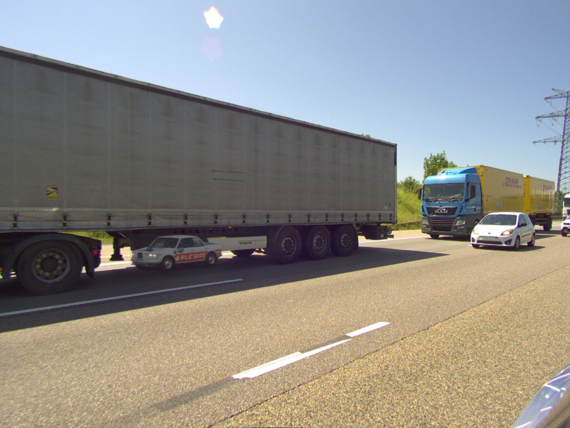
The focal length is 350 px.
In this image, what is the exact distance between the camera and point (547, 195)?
92.8 feet

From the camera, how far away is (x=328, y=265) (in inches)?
378

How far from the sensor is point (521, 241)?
14.3m

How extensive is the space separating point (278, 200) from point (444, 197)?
12853 millimetres

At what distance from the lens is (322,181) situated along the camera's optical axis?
35.2ft

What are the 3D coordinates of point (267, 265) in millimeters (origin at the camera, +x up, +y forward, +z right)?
(-1324, 9506, -484)

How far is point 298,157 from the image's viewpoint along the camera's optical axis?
10.00 m

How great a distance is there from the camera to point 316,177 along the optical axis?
1052 centimetres

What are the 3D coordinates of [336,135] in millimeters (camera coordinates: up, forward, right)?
(2369, 11153, 1614)

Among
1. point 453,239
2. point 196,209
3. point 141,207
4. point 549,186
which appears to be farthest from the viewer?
point 549,186

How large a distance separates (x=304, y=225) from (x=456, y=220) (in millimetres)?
11118

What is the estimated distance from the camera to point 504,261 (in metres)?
10.6

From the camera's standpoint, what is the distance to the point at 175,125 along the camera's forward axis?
750 cm

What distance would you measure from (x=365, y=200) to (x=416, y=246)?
4.16 meters

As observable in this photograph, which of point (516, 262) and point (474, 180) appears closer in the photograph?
point (516, 262)

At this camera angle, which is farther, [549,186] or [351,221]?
[549,186]

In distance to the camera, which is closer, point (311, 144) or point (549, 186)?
point (311, 144)

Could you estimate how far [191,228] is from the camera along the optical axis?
27.2 ft

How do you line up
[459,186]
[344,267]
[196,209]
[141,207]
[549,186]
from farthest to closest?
[549,186], [459,186], [344,267], [196,209], [141,207]

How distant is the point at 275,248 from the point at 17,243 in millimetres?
5742

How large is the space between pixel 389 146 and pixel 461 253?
4398 millimetres

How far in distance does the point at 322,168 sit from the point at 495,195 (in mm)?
14553

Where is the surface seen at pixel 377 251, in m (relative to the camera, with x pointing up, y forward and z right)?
(-1.30, 12.72, 3.29)
